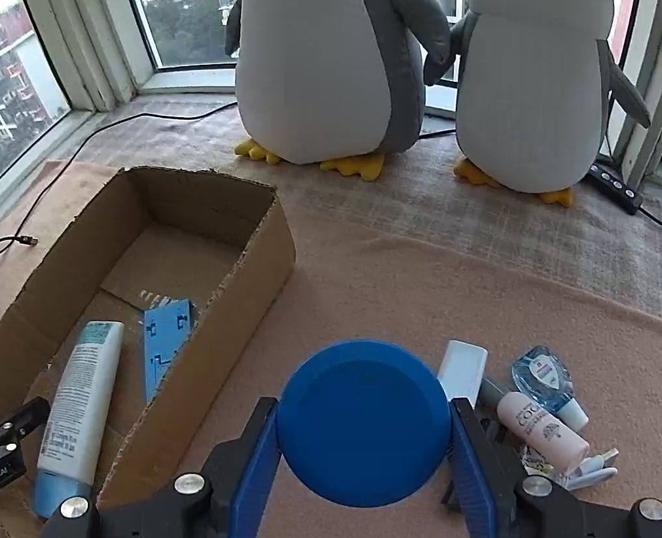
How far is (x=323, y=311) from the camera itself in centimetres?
26.3

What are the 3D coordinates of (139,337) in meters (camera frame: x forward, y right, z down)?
(0.267, -0.140, 0.047)

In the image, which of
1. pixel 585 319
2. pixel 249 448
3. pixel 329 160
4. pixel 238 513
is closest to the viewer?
pixel 238 513

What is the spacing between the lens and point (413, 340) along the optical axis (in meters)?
0.24

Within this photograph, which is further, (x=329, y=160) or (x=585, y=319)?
(x=329, y=160)

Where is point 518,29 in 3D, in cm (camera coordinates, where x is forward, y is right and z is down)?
(21.5, 12.1, -16.5)

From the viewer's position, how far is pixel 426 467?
0.10m

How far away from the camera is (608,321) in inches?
8.87

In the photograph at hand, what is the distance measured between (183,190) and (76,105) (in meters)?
0.45

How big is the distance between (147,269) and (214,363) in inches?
5.25

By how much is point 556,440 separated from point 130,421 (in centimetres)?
24.9

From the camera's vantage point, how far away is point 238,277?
0.21 meters

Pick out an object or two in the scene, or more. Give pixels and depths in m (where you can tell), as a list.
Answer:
- pink bottle (541, 432): 0.164 m
- white block (462, 370): 0.190 m
- box (256, 281): 0.237 m
- clear blue bottle (547, 379)

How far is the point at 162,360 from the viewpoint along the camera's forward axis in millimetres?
242

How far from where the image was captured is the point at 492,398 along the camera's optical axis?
19.6cm

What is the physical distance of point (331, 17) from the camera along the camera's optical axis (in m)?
0.26

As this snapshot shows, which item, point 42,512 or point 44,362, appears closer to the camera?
point 42,512

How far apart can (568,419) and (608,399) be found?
3.9cm
